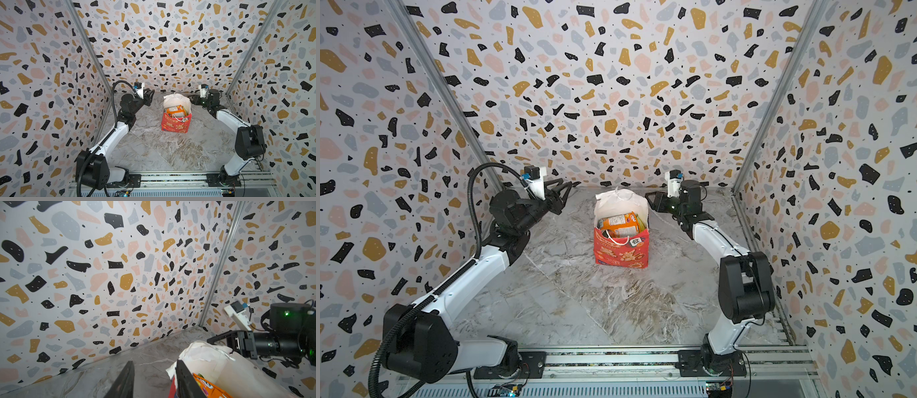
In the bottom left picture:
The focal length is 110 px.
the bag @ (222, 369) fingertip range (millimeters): 300
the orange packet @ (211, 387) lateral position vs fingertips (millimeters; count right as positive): +147
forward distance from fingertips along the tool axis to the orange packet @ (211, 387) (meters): 0.105
